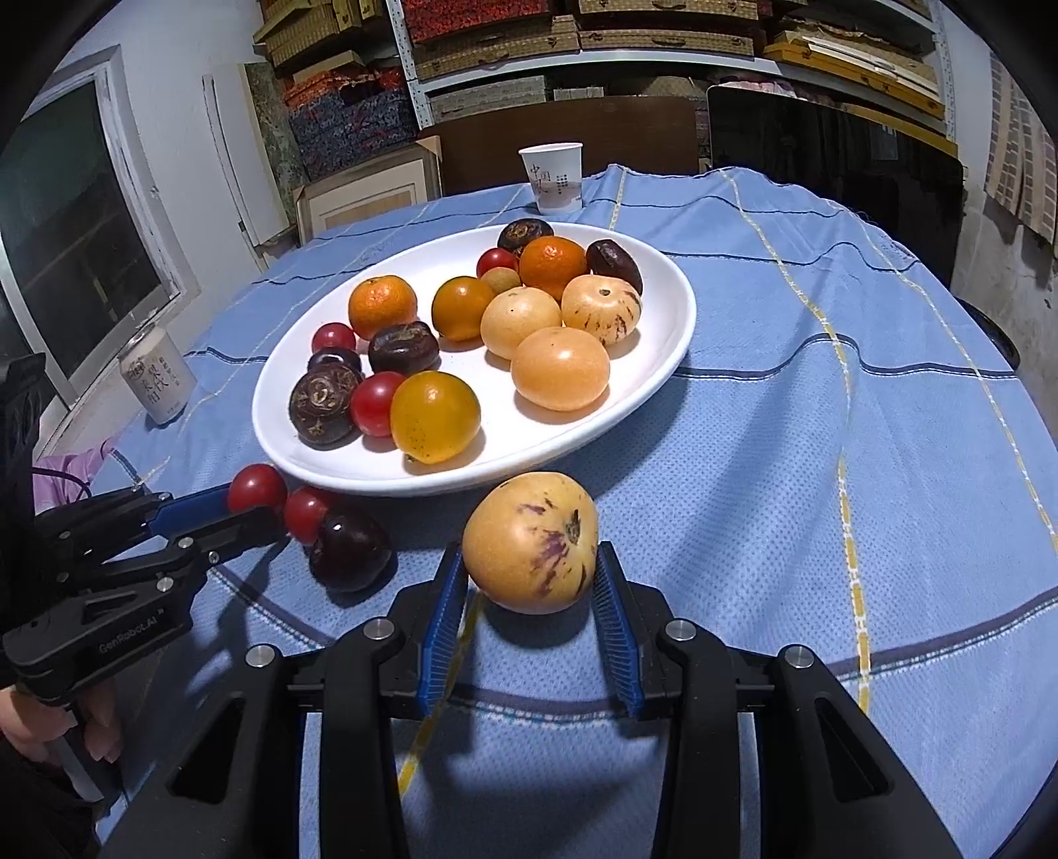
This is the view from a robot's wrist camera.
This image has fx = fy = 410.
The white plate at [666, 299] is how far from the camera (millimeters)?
It's about 201 millimeters away.
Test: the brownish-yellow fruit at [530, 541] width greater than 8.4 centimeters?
No.
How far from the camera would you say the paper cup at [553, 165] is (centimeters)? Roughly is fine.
I'd say 37 centimeters.
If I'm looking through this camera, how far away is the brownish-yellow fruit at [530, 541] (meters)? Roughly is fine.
About 0.10 meters from the camera.
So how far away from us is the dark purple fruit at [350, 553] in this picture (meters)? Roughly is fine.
Roughly 0.13 meters.
